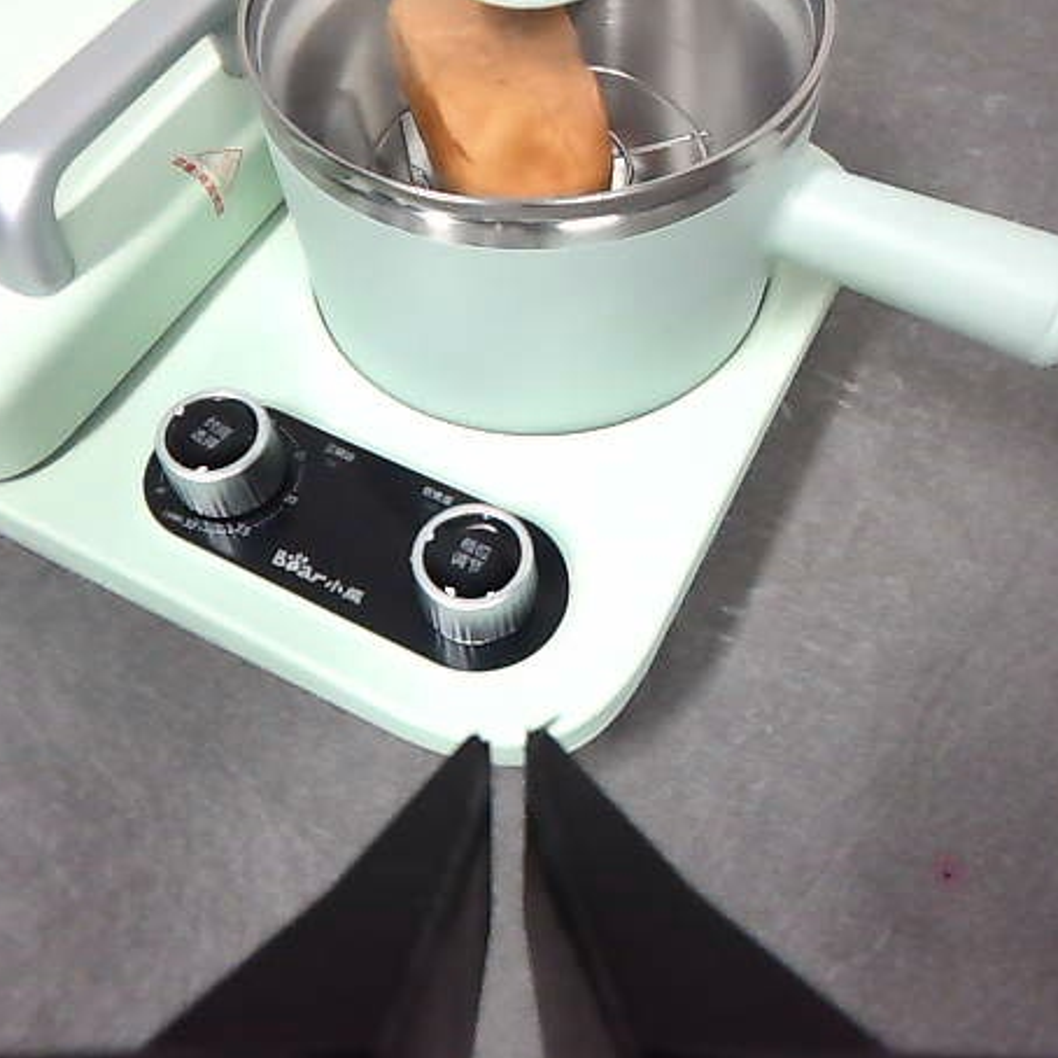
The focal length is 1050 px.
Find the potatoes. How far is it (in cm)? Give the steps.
Position in the image: (499, 92)
Edges: (416, 117), (581, 53)
Span in pixels = sqrt((581 - 416)^2 + (117 - 53)^2) = 177 px
Actual span: about 4.8 cm
Distance = focal length * actual span / span in pixels = 1050 * 4.8 / 177 = 28.5 cm
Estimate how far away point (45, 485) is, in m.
0.317
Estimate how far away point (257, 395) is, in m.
0.333
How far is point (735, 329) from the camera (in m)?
0.323
